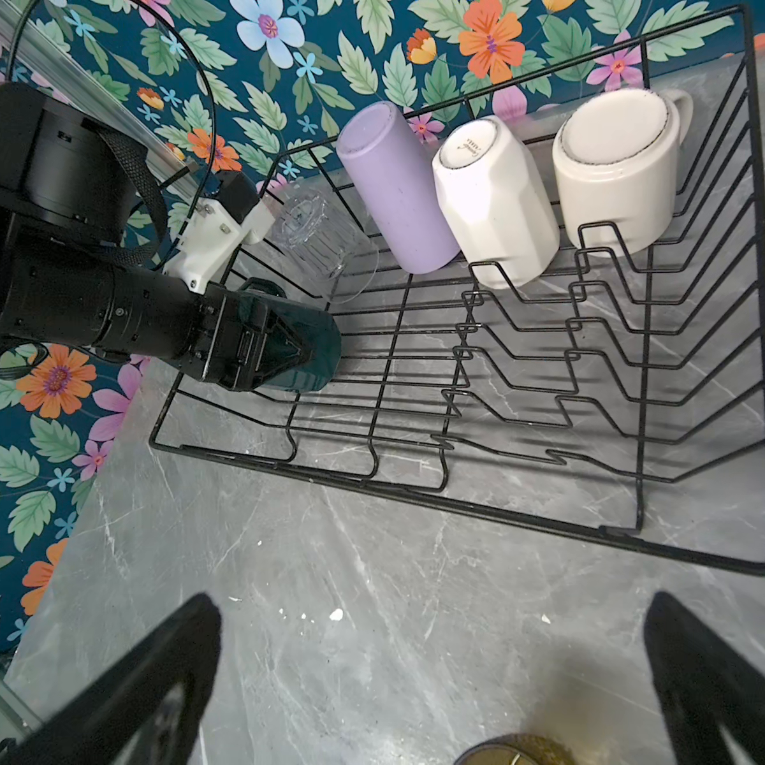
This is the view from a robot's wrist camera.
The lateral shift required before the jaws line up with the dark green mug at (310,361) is 4.0 in to the left.
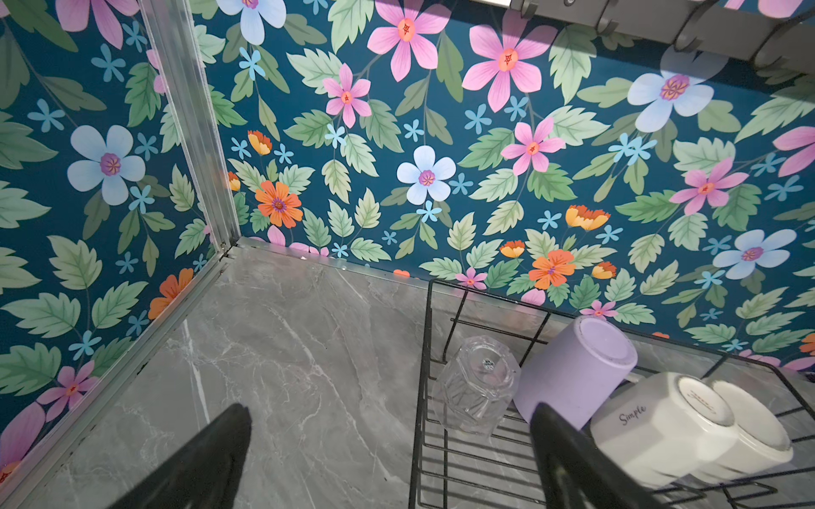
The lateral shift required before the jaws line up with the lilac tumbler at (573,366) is 7.3 in to the right.
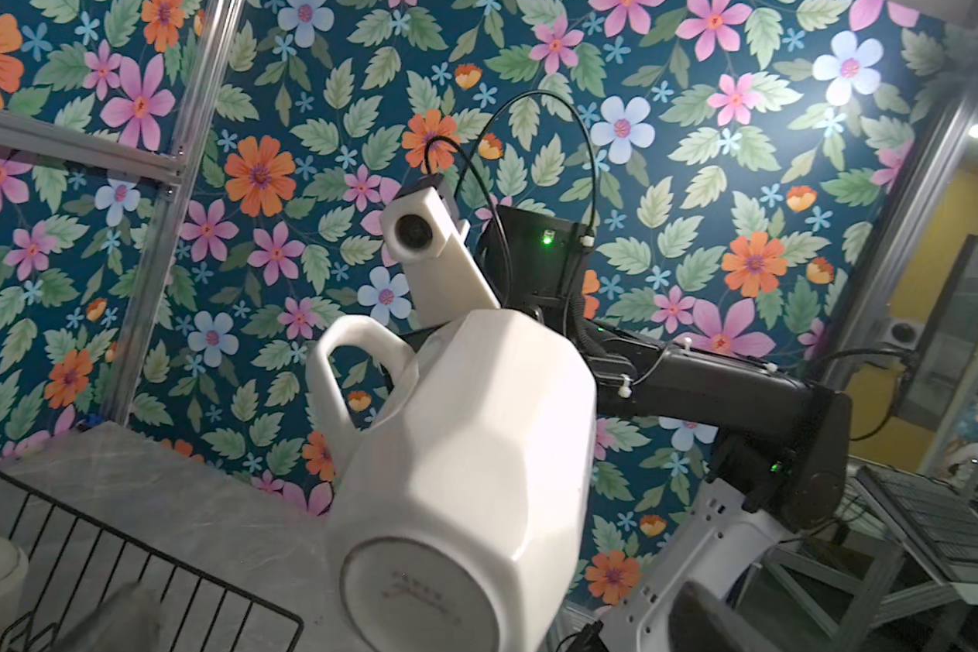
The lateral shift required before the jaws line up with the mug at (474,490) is 0.6 in to the right.
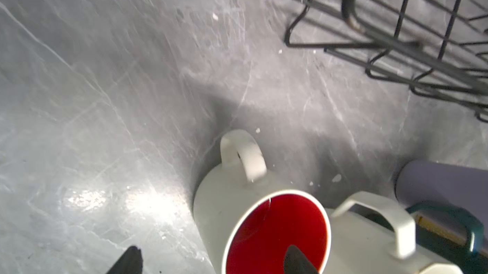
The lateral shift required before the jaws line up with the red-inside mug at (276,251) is 1.9 in to the right.
